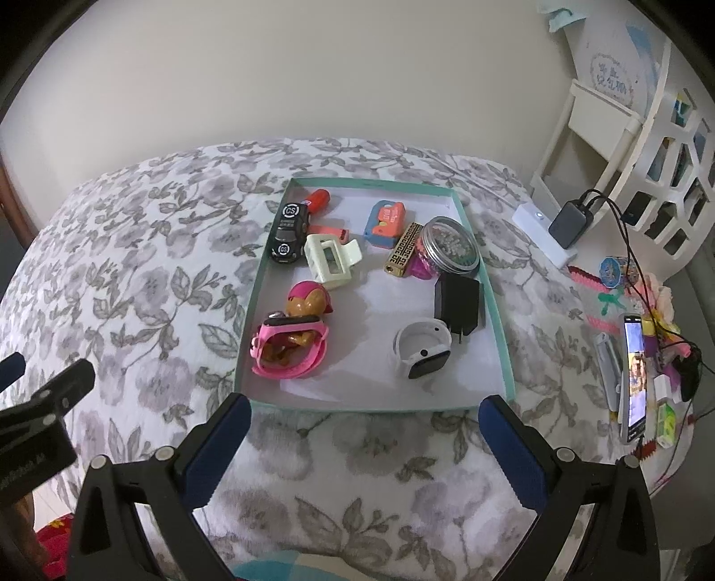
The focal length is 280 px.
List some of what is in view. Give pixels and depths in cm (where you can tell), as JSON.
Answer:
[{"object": "phone", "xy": [633, 376]}, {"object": "blue-orange toy", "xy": [384, 217], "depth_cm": 30.9}, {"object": "white shelf", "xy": [594, 115]}, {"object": "teal-rimmed shallow box", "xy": [250, 326]}, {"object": "black toy car", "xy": [289, 232], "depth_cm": 26.3}, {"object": "gold bar", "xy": [405, 248], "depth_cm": 29.3}]

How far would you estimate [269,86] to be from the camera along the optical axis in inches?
15.12

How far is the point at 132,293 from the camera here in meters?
0.258

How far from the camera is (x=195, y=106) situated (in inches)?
15.40

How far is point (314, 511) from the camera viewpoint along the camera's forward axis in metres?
0.172

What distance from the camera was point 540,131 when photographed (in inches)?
16.22

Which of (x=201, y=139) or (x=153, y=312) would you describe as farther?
(x=201, y=139)

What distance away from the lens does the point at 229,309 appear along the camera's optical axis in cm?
25.9

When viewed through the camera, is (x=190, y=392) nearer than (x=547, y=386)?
Yes

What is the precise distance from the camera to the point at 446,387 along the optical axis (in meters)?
0.232

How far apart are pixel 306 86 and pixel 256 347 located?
0.509 metres

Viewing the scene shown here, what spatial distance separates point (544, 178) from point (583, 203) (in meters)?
0.315

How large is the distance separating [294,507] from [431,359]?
0.162 m

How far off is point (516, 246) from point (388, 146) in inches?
12.14

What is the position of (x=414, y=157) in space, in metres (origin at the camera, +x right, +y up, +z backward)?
(0.097, 0.294, -0.450)

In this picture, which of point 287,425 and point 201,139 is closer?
point 287,425

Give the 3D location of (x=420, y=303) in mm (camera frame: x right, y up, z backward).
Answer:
(59, 12, -276)

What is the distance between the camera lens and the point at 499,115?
408mm
